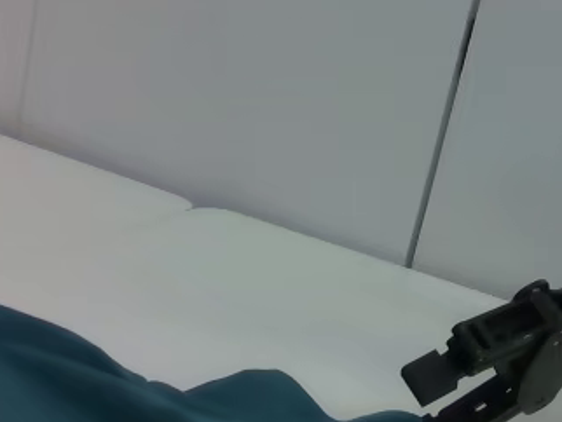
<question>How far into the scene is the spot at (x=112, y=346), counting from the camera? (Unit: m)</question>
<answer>0.577m.</answer>
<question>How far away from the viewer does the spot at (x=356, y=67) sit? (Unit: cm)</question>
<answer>85.1cm.</answer>
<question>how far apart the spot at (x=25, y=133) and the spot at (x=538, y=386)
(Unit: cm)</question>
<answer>61.1cm.</answer>
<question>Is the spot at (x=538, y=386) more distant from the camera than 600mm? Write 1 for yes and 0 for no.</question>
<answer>0</answer>
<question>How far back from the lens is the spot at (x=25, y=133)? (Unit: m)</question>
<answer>0.978m.</answer>
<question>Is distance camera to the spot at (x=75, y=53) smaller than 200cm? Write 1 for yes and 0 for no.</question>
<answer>1</answer>
